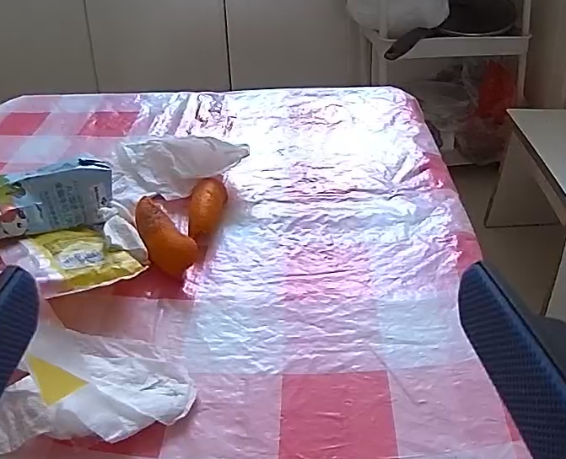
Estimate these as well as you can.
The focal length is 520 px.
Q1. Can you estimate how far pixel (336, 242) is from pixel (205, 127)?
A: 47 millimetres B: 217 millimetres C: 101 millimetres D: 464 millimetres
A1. B: 217 millimetres

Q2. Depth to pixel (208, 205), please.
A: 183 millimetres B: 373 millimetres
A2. B: 373 millimetres

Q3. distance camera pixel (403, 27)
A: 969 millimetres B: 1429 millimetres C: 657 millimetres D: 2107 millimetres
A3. A: 969 millimetres

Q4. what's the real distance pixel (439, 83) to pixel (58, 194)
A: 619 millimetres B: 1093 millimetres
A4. B: 1093 millimetres

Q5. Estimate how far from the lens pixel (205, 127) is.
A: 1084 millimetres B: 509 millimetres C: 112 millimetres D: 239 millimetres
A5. B: 509 millimetres

